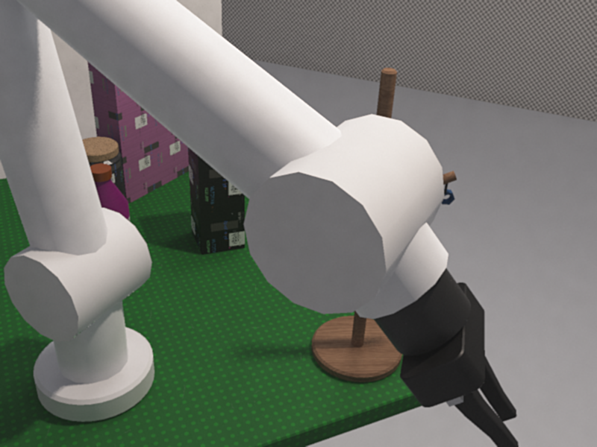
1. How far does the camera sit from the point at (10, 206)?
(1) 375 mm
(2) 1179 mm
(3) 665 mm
(2) 1179 mm
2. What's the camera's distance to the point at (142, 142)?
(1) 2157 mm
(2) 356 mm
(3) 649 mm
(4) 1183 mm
(4) 1183 mm
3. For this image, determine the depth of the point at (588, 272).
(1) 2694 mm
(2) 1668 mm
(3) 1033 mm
(1) 2694 mm
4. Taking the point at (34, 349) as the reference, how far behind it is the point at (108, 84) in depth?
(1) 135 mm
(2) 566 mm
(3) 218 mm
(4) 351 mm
(3) 218 mm
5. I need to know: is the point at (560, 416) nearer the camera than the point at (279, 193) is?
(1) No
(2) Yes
(1) No
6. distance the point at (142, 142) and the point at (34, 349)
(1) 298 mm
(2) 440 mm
(2) 440 mm
